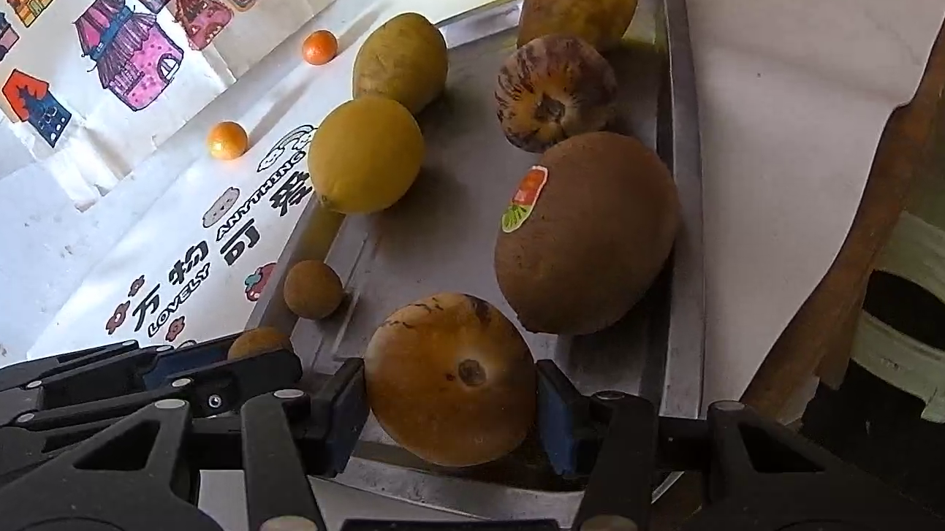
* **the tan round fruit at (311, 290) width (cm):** 3
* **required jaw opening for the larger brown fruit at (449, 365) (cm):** 4
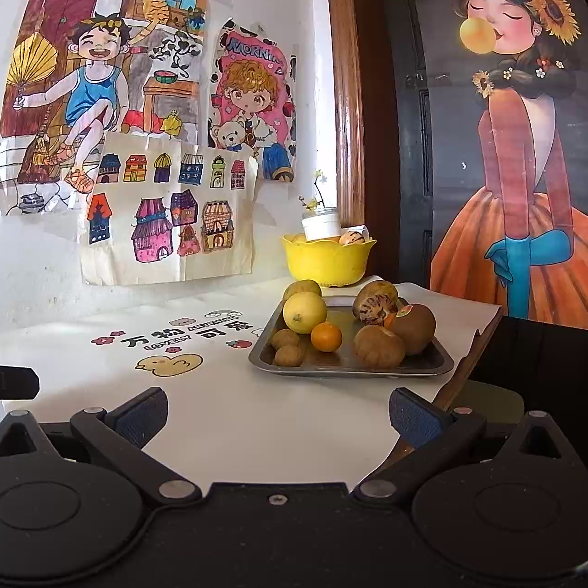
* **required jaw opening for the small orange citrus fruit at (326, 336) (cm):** 3
